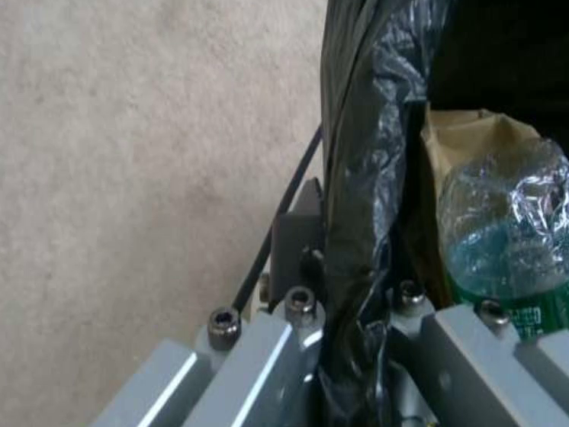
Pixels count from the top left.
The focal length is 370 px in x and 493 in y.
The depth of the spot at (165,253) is 14.2 inches.
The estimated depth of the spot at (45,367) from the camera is 12.2 inches.
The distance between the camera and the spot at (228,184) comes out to 15.5 inches.
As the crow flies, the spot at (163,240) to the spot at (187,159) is 2.7 inches.
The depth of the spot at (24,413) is 11.7 inches.
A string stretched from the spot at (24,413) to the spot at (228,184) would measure 9.1 inches.
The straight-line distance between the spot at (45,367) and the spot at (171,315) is 4.2 inches.
